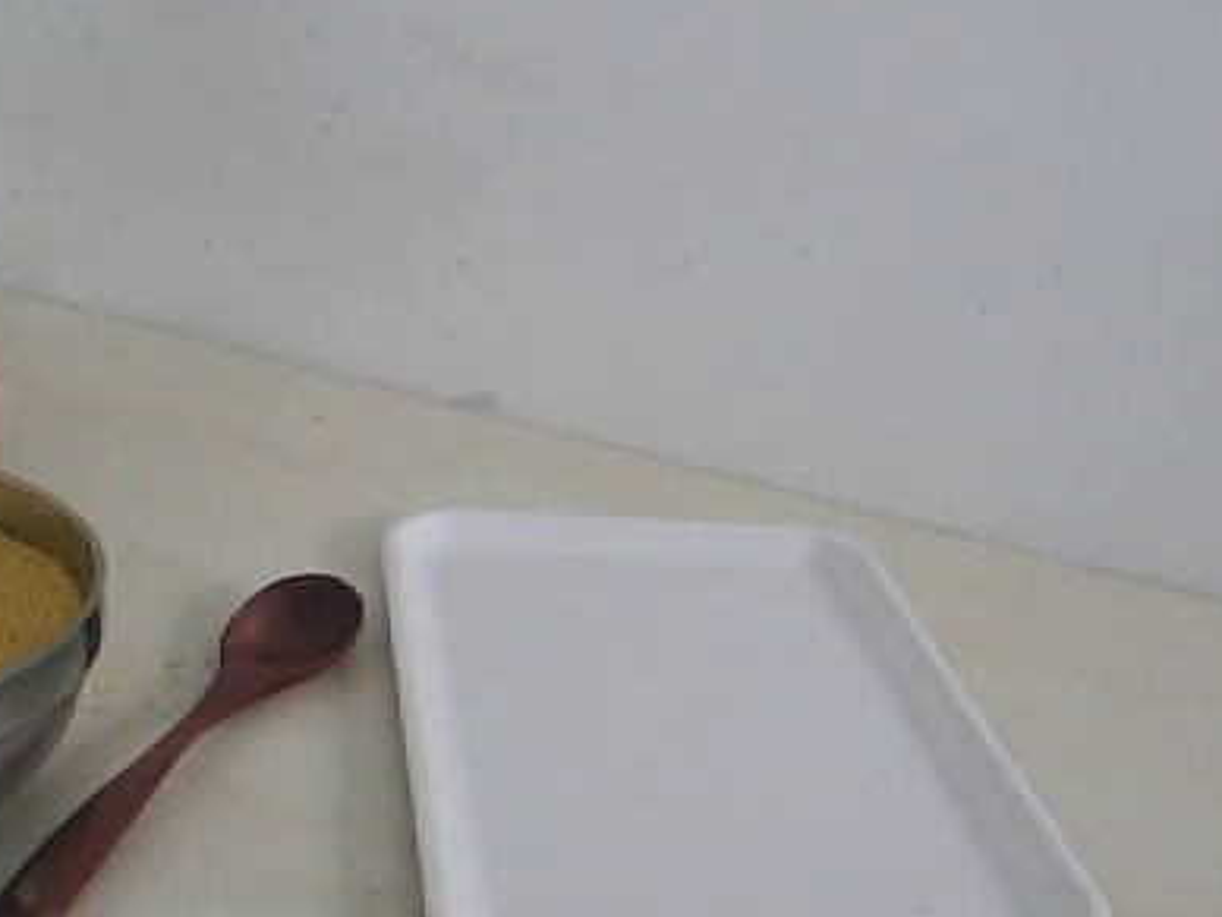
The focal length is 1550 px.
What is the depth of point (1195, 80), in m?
0.584
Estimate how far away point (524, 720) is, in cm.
50.0
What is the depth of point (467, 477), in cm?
65.1
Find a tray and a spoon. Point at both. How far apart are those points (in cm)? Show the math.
Tray: at (691, 735), depth ≈ 51.2 cm
Spoon: at (300, 622), depth ≈ 50.7 cm
Difference in the image plane ≈ 13.3 cm
Depth difference = 51.2 - 50.7 = 0.5 cm
Distance = sqrt(difference in the image plane^2 + depth difference^2) = sqrt(13.3^2 + 0.5^2) = 13.3 cm
